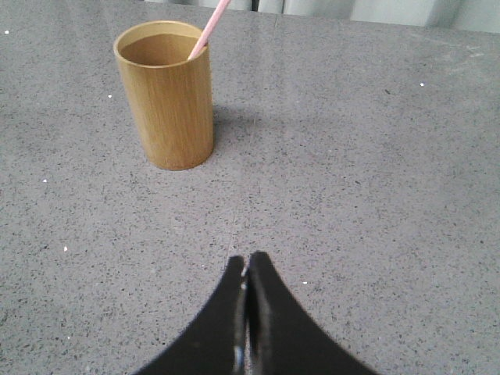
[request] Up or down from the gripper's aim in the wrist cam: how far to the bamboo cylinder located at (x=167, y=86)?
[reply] Up 2.9 centimeters
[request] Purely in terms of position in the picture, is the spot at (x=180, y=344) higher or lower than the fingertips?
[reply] Lower
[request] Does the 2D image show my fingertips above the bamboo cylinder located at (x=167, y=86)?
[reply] No
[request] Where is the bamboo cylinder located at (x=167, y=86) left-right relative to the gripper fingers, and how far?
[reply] Left 7.3 centimeters
